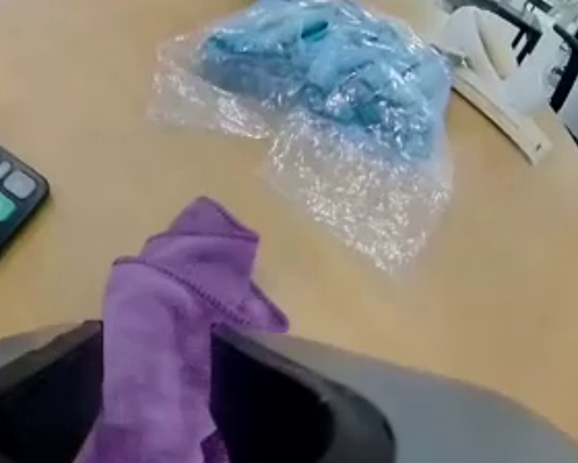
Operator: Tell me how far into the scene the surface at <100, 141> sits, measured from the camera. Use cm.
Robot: Approx. 21.1 centimeters.
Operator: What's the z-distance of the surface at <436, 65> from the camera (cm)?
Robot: Approx. 31.4 centimeters.
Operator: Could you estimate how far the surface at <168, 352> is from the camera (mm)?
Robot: Approx. 132 millimeters.
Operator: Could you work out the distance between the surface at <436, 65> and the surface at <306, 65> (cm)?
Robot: Approx. 16.1 centimeters.
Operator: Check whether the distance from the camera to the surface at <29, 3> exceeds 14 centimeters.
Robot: Yes.
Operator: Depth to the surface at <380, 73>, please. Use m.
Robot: Approx. 0.263 meters.
